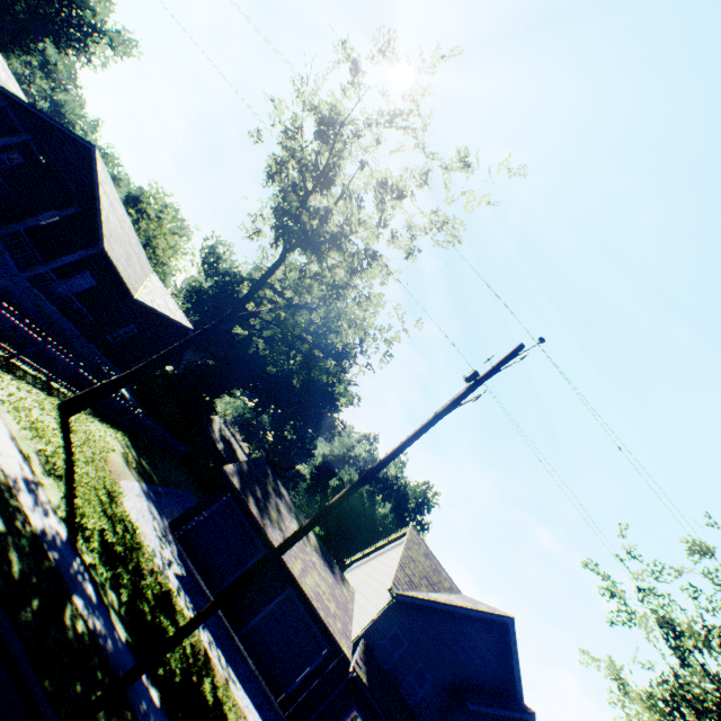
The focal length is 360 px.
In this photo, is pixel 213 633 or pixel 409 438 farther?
pixel 213 633

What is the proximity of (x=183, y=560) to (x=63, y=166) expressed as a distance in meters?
19.9

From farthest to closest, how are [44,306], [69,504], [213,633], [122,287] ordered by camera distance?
[122,287]
[44,306]
[213,633]
[69,504]

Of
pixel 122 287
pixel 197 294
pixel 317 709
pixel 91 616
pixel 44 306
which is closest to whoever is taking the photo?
pixel 91 616

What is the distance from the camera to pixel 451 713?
1750 centimetres

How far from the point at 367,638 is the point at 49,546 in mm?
15986

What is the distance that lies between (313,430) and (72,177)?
66.4 meters

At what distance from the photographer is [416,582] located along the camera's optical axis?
21.0 m

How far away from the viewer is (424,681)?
86.8 feet

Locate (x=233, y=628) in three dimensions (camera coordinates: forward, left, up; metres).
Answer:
(16.88, 5.93, -12.52)

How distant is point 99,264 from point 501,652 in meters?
31.7

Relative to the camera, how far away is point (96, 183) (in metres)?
17.4

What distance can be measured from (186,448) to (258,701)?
26.3m

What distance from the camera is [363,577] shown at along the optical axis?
24297 millimetres

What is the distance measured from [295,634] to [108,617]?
12243mm

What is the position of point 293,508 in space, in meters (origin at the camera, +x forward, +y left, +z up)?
(23.14, 4.30, -9.51)

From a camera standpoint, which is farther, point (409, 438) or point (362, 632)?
point (362, 632)

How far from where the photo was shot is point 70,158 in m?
18.1

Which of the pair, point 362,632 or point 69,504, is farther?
point 362,632

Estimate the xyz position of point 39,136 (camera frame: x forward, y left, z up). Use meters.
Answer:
(18.09, 16.09, 11.22)

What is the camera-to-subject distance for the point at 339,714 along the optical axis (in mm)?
16688

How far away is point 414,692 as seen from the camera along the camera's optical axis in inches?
1026

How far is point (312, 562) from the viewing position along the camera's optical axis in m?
20.0
